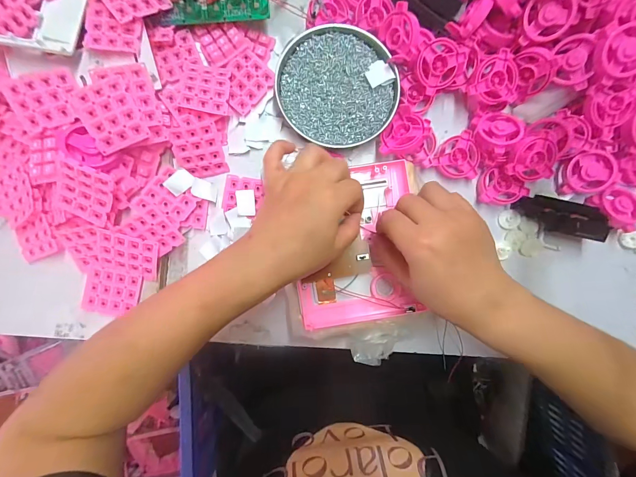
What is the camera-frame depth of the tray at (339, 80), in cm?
34.4
